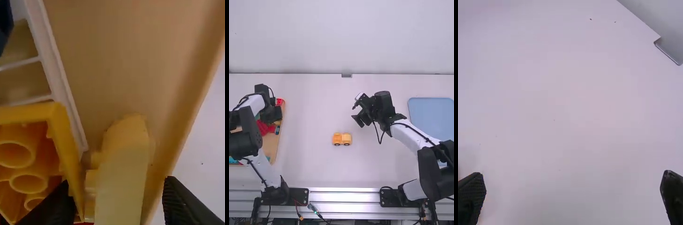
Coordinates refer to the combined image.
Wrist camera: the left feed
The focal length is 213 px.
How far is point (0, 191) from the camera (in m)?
0.084
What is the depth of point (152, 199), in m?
0.114
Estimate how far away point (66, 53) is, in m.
0.097
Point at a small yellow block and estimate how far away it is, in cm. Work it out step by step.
Position in the image: (122, 198)
Edge pixels: (97, 174), (145, 181)
Size in pixels = √((145 - 97)² + (181 - 174)²) = 49 px
Actual size ≈ 1.8 cm
Depth = focal length · actual size / size in pixels = 213 · 1.8 / 49 = 7.8 cm
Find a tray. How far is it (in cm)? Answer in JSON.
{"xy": [147, 36], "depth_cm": 9.4}
